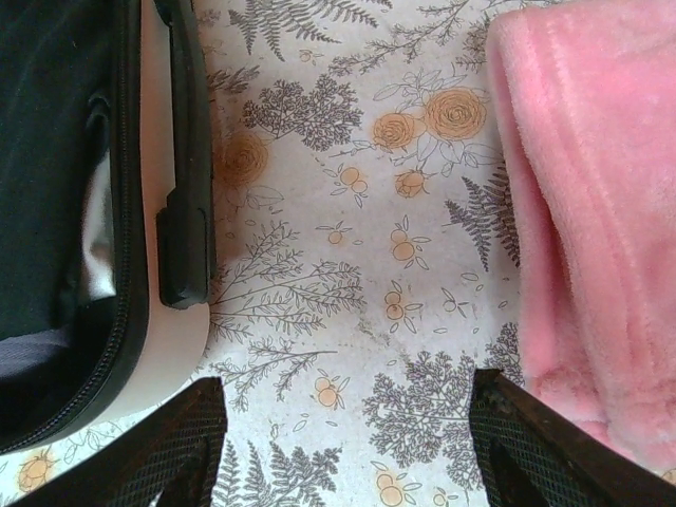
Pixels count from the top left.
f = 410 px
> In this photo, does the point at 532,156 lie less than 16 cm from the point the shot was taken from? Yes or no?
no
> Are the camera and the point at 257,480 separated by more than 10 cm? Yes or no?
yes
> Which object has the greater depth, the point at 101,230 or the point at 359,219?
point at 359,219
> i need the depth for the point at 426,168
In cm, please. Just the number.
25.9
